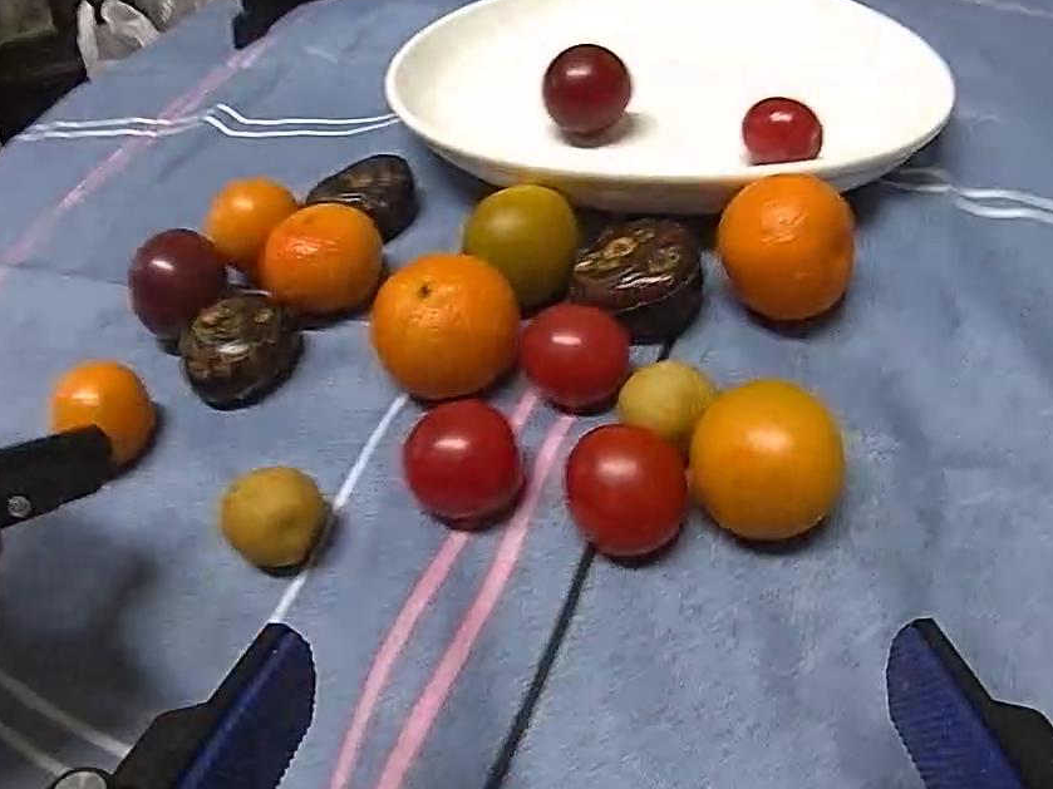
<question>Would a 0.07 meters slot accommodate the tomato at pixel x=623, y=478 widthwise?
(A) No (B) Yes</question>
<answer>B</answer>
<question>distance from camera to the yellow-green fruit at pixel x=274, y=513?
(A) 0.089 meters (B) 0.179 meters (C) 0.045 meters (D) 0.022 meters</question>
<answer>B</answer>
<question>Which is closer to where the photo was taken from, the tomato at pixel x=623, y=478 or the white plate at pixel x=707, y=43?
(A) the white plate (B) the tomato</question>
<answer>B</answer>
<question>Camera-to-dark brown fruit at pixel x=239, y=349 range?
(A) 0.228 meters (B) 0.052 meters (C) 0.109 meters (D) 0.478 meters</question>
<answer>A</answer>
